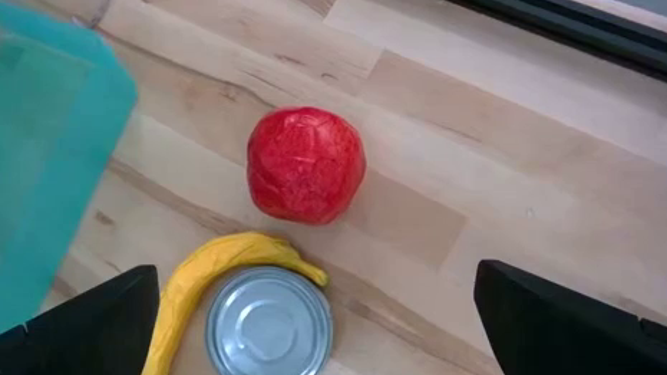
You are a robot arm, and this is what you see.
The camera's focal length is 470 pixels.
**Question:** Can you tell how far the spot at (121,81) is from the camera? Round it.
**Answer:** About 0.36 m.

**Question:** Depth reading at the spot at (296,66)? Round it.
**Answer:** About 0.37 m.

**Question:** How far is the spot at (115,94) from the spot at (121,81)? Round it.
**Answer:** About 0.01 m.

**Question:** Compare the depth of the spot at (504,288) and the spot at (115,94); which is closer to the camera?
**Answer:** The spot at (504,288).

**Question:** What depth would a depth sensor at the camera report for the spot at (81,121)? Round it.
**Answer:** About 0.34 m.

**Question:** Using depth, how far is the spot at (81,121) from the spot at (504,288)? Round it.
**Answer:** About 0.34 m.

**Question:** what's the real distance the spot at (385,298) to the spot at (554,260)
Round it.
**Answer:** About 0.11 m.

